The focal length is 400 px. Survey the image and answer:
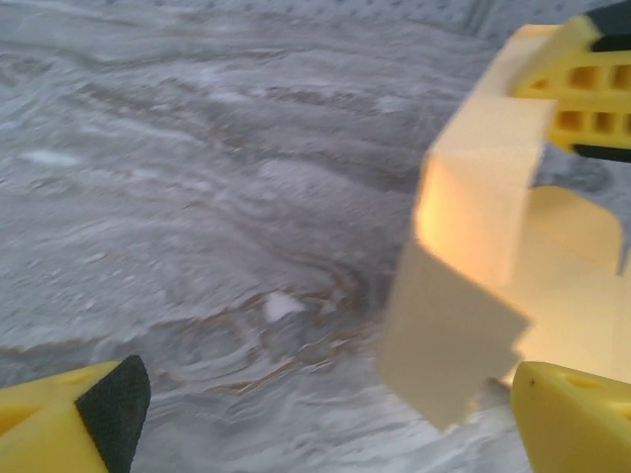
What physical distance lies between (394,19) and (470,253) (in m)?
0.618

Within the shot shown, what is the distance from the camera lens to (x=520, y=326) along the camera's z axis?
4.47 inches

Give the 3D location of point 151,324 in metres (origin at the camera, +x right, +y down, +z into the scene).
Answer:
(-0.082, 0.044, 0.197)

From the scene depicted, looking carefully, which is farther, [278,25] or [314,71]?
[278,25]

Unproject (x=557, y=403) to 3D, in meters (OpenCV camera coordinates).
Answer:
(0.047, 0.032, 0.075)

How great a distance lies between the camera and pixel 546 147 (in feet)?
1.463

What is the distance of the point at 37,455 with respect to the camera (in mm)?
62

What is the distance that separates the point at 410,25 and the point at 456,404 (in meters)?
0.637

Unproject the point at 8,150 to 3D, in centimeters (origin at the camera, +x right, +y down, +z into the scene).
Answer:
(-19.6, -5.5, 25.2)

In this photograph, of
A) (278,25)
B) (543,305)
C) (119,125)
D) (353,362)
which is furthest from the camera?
(278,25)

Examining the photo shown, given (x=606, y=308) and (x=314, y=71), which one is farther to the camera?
(x=314, y=71)

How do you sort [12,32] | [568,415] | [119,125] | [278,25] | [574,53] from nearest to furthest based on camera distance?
[568,415] < [574,53] < [119,125] < [12,32] < [278,25]

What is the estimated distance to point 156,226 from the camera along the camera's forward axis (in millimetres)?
239

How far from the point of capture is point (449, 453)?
18.9cm

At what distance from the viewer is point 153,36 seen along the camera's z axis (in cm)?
40.0

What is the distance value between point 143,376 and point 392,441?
0.137 m

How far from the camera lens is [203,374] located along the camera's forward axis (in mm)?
187

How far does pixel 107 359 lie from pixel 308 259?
4.79 inches

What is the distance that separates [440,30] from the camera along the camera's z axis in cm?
64.9

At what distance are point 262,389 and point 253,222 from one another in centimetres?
11.0

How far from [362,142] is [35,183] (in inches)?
9.82

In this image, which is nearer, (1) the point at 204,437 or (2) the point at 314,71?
(1) the point at 204,437

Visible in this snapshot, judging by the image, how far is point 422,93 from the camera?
46.3 centimetres
